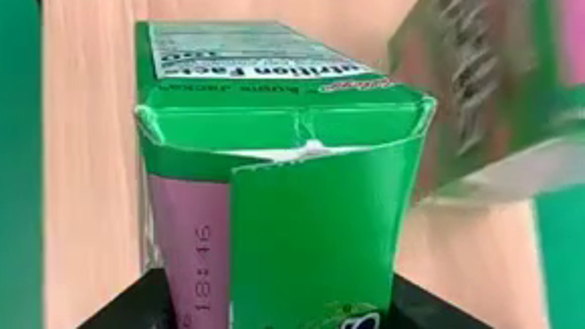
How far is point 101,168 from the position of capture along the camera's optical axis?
0.249 metres

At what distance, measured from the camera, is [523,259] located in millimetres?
271

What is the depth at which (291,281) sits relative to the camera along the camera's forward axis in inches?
3.28

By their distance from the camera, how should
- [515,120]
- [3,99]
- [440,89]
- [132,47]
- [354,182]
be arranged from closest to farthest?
[354,182]
[515,120]
[440,89]
[132,47]
[3,99]

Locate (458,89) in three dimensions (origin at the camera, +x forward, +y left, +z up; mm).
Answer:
(207, -50, 22)

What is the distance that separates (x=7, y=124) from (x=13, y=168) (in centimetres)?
2.1

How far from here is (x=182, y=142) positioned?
8.1 cm

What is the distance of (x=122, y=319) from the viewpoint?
8.1cm

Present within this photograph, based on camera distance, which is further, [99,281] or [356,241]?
[99,281]

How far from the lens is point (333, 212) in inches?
3.27

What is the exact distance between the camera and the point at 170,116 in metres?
0.082

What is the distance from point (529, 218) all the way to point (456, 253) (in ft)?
0.110

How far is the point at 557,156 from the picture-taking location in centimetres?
16.7

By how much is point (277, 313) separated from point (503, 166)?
0.390ft

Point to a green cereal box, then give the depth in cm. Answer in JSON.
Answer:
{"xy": [277, 287], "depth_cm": 8.3}

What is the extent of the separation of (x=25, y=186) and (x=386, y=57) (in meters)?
0.167

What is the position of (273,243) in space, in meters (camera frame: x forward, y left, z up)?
(0.081, 0.002, -0.010)

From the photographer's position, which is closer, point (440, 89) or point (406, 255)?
point (440, 89)
